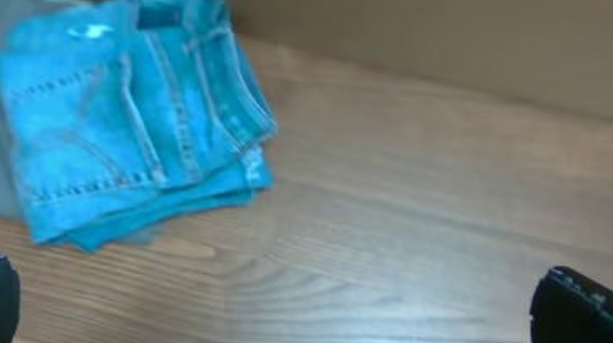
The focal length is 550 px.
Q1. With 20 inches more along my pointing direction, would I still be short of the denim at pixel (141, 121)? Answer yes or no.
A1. No.

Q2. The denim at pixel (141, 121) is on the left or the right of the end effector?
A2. Left.

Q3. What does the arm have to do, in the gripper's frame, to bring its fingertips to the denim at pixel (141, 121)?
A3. Left: 5.1 inches, down: 6.7 inches, forward: 14.5 inches.

